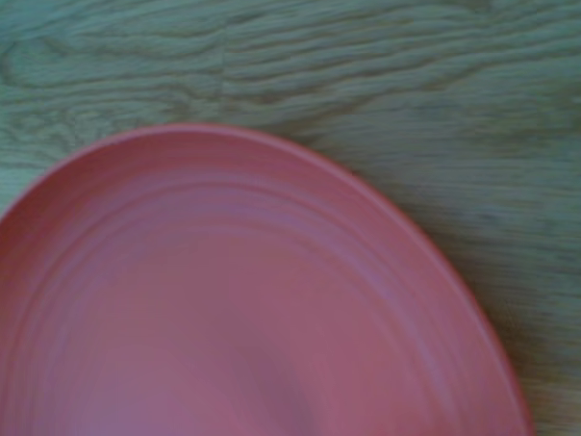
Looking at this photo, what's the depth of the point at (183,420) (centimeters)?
19.0 cm

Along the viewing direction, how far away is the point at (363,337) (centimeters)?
16.5 cm

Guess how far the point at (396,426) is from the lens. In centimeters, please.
15.8 cm

